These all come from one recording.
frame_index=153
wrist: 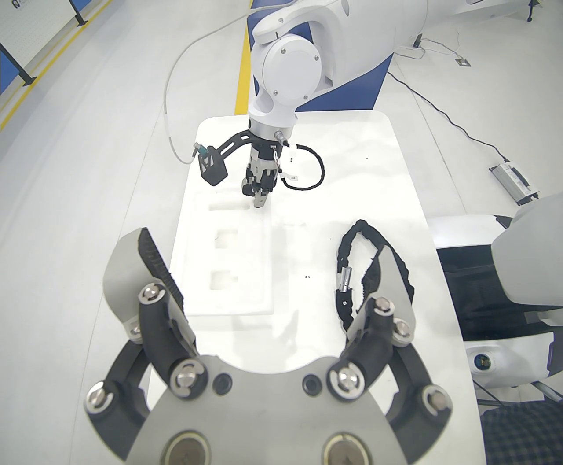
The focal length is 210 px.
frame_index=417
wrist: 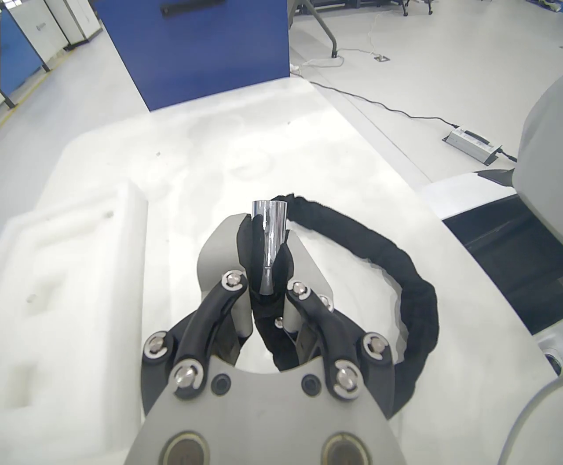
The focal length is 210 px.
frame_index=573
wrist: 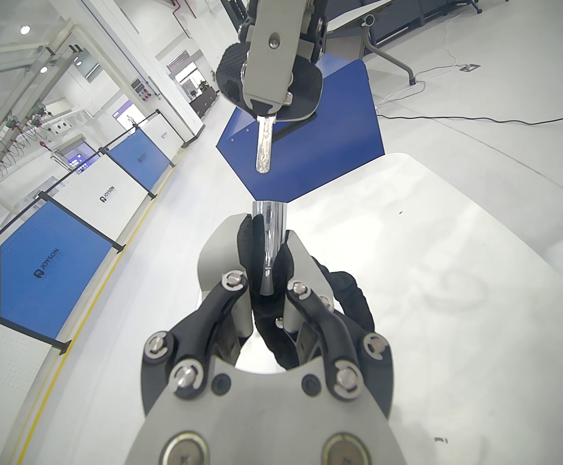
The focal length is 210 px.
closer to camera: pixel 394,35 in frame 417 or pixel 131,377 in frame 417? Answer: Pixel 131,377 in frame 417.
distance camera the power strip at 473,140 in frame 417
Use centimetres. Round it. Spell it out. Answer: One hundred nine centimetres.
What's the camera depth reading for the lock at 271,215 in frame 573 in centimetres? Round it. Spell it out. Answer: Eleven centimetres.
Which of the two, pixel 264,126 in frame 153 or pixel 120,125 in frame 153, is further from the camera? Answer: Pixel 120,125 in frame 153.
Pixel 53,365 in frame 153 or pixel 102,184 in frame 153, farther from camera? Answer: Pixel 102,184 in frame 153.
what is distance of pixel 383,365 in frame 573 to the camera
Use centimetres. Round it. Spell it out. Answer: Seven centimetres.
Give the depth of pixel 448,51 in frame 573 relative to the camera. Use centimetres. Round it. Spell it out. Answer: One hundred ninety-six centimetres.
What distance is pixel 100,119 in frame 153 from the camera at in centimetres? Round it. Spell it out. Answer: One hundred sixty-six centimetres.
